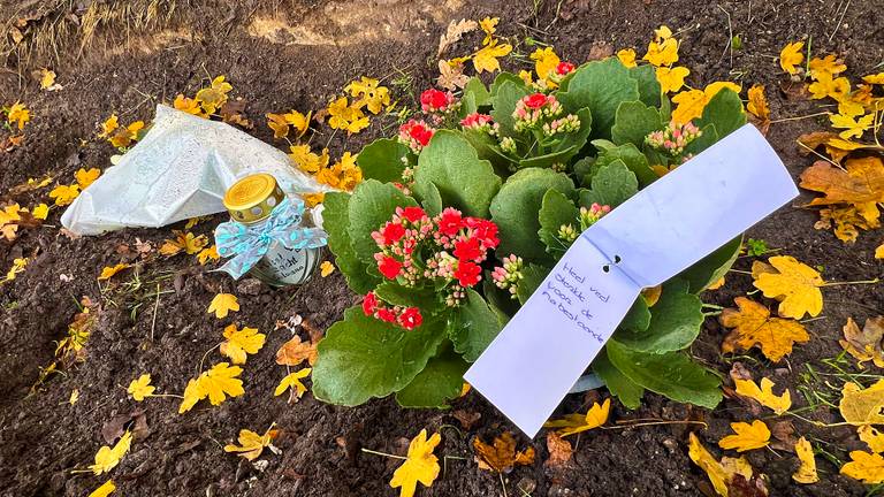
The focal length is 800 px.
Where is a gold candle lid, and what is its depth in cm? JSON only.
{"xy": [253, 198], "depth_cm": 52.6}
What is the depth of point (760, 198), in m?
0.348
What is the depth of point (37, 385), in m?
0.635
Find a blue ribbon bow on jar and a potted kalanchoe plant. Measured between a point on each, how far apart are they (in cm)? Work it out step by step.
Blue ribbon bow on jar: at (265, 236), depth: about 55.3 cm
Potted kalanchoe plant: at (510, 230), depth: about 42.6 cm
Difference across the image: about 15.9 cm
Depth difference = 55.3 - 42.6 = 12.7 cm
Total distance = sqrt(difference across the image^2 + depth difference^2) = sqrt(15.9^2 + 12.7^2) = 20.3 cm
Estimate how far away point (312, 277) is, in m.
0.630
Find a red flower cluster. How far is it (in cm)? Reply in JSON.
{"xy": [429, 257], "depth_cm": 44.0}
